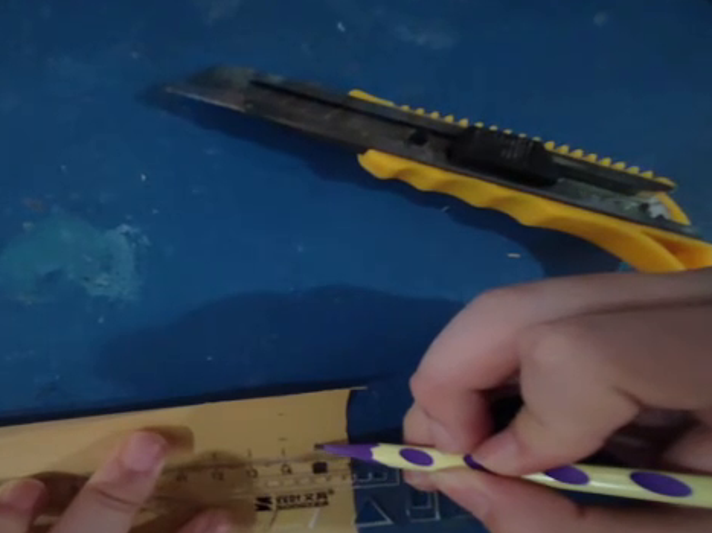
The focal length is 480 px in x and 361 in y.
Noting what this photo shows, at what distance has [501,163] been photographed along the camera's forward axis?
0.527 feet

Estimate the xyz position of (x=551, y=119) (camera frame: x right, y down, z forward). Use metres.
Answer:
(0.056, -0.059, 0.192)

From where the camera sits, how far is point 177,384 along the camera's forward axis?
0.125 metres

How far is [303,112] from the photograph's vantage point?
14.9cm

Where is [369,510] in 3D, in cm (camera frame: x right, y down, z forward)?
(0.5, 9.6, 14.1)

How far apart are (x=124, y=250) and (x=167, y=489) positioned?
0.091 m

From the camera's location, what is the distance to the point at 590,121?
7.81 inches

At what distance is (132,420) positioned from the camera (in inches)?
4.59

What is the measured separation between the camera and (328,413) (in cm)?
14.1

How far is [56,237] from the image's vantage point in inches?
4.79

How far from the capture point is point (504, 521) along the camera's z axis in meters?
0.106

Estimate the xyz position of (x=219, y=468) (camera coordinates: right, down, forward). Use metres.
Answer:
(-0.037, 0.076, 0.124)

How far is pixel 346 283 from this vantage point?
0.153 m
